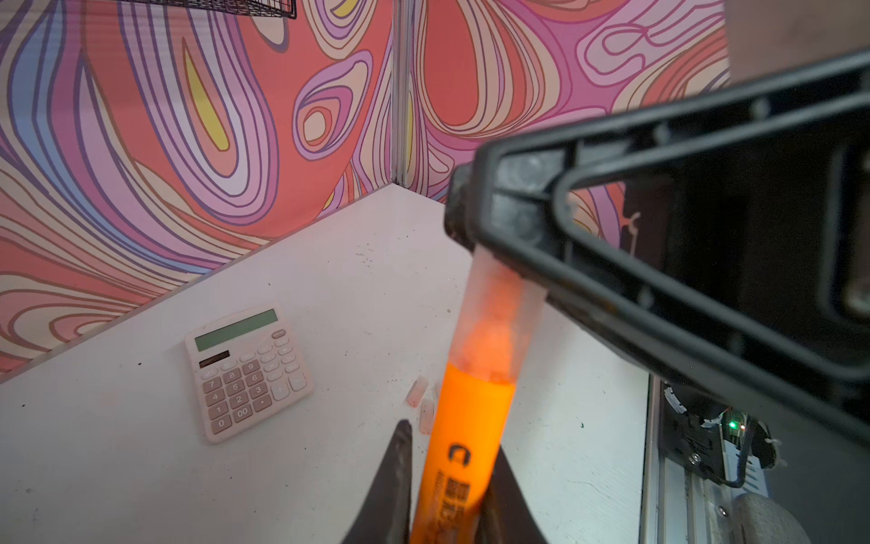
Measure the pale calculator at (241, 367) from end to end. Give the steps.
Actual size ~ 14.7 cm
Edges: (220, 319), (264, 419)
Apparent size = sqrt((264 - 220)**2 + (419 - 319)**2) = 109 px
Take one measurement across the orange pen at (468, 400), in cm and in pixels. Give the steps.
Actual size ~ 1.5 cm
Edges: (440, 393), (508, 410)
Apparent size = sqrt((508 - 440)**2 + (410 - 393)**2) = 70 px
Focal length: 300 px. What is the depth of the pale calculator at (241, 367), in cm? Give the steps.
Depth = focal length * actual size / apparent size = 300 * 14.7 / 109 = 40.5 cm
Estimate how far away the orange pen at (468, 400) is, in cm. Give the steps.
Depth = focal length * actual size / apparent size = 300 * 1.5 / 70 = 6.4 cm
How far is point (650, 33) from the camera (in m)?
0.513
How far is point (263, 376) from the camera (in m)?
0.391
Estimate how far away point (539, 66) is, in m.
0.623
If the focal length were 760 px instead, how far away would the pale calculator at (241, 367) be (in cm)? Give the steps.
Depth = focal length * actual size / apparent size = 760 * 14.7 / 109 = 102.5 cm
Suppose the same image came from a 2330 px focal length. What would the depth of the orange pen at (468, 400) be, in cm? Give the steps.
Depth = focal length * actual size / apparent size = 2330 * 1.5 / 70 = 49.9 cm
